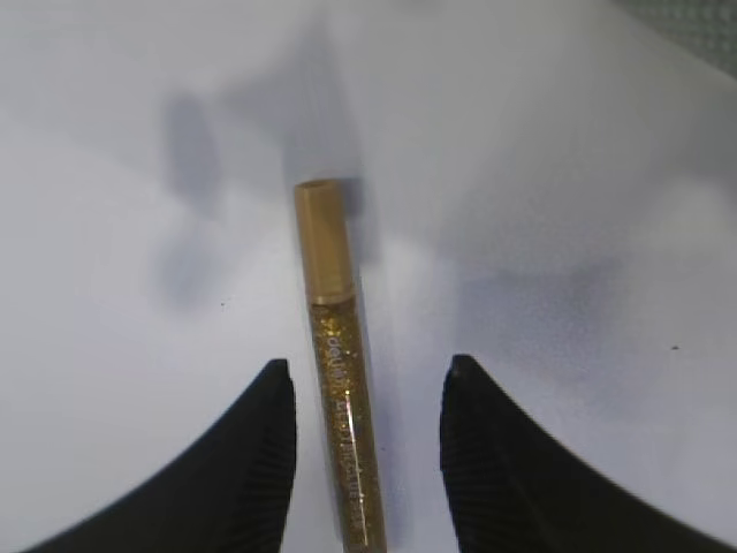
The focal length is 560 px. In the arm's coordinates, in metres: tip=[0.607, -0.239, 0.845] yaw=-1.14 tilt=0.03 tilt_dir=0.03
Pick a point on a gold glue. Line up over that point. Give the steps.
Gold glue: at (340, 381)
Spot straight below the gripper: (361, 289)
Error right in the picture ≈ -0.006 m
Error up in the picture ≈ -0.025 m
Picture right, in the arm's axes = (cos(yaw), sin(yaw)) = (cos(-1.14), sin(-1.14)) = (0.418, -0.909)
Picture up, in the arm's axes = (-sin(yaw), cos(yaw)) = (0.909, 0.418)
Move = error right × picture right + error up × picture up = -0.006 × (0.418, -0.909) + (-0.025) × (0.909, 0.418) = (-0.025, -0.005) m
Target = tip + move = (0.607, -0.239) + (-0.025, -0.005) = (0.582, -0.244) m
Distance to move = √((-0.025)² + (-0.005)²) = 0.025 m
Lined up to begin with (within 0.02 m)? 0.025 ≥ 0.02, so no
